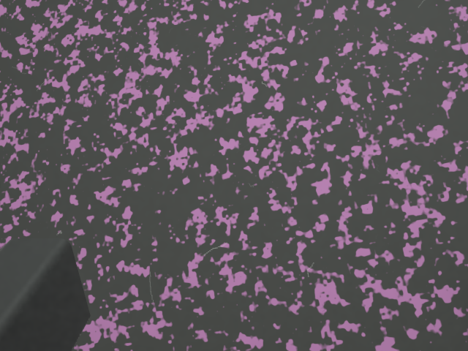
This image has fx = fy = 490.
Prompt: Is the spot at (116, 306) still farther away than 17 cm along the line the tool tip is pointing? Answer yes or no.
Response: No.

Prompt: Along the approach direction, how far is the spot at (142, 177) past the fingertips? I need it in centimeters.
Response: Around 11.6 cm.

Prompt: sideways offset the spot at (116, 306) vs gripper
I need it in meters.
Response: Left by 0.083 m.

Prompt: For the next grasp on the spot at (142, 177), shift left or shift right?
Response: Left.

